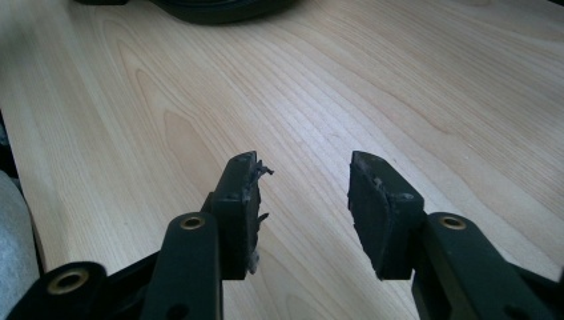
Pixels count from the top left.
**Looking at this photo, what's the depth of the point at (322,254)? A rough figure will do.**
Depth: 16 cm.

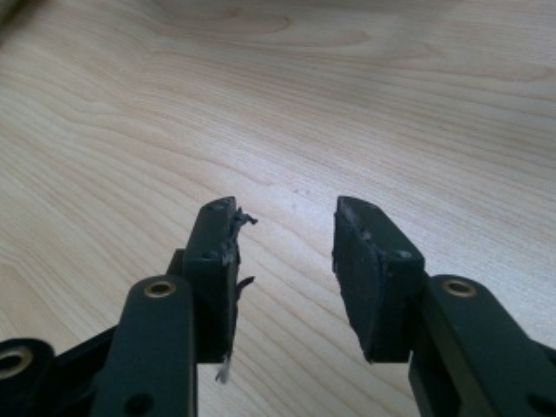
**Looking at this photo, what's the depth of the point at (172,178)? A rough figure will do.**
Depth: 21 cm.

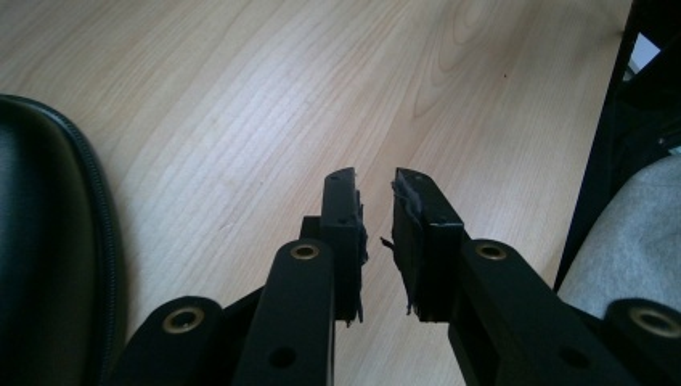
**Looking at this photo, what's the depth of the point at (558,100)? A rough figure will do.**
Depth: 26 cm.

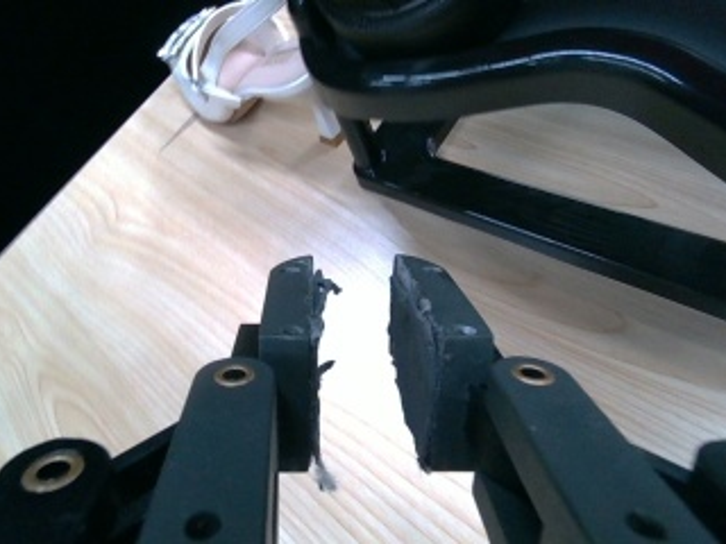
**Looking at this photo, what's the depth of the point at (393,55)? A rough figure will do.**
Depth: 19 cm.

